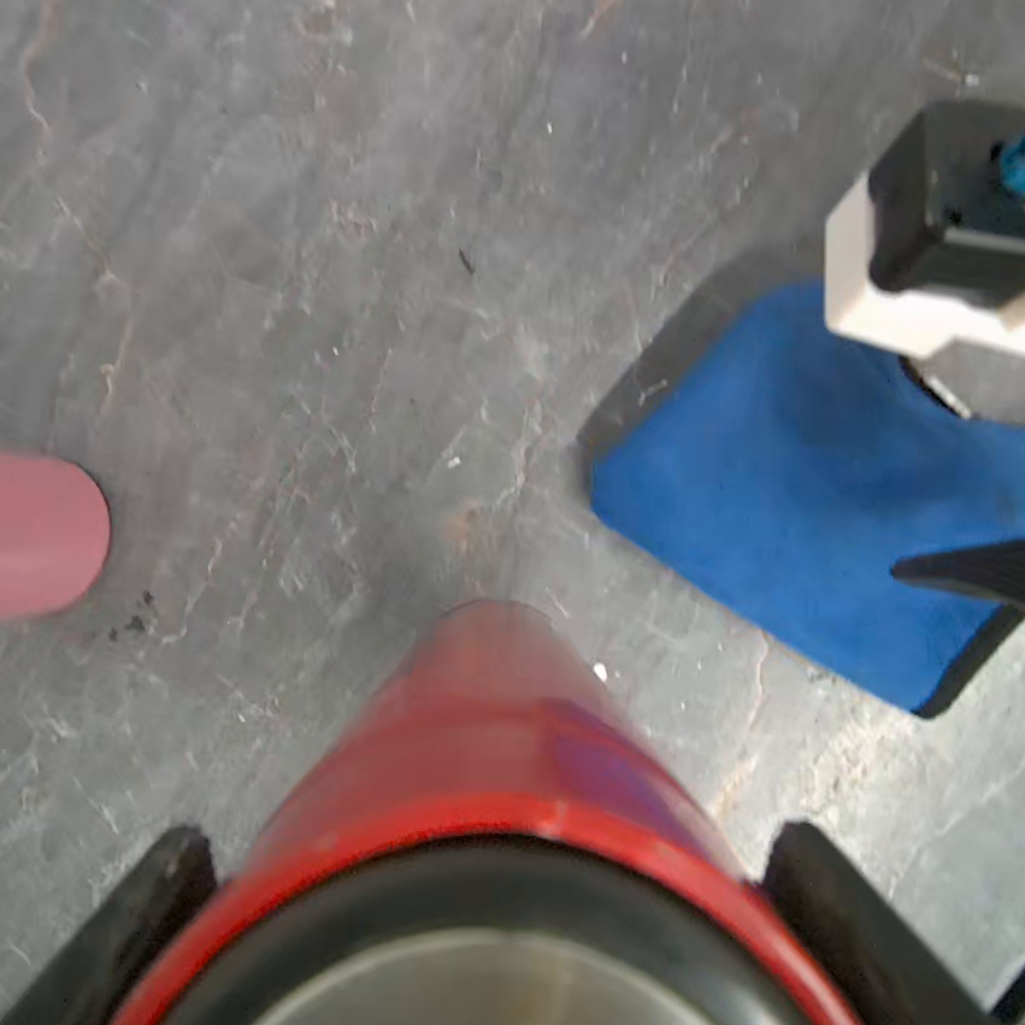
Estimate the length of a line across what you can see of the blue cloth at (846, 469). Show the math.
Actual size ~ 11.0 cm
Edges: (750, 622), (906, 375)
Apparent size = sqrt((906 - 750)**2 + (622 - 375)**2) = 292 px
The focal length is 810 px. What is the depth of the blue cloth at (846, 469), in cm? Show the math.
Depth = focal length * actual size / apparent size = 810 * 11.0 / 292 = 30.5 cm
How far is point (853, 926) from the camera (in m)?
0.076
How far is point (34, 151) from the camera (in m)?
0.389
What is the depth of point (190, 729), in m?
0.348
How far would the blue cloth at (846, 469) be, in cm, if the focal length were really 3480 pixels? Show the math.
Depth = focal length * actual size / apparent size = 3480 * 11.0 / 292 = 131.1 cm
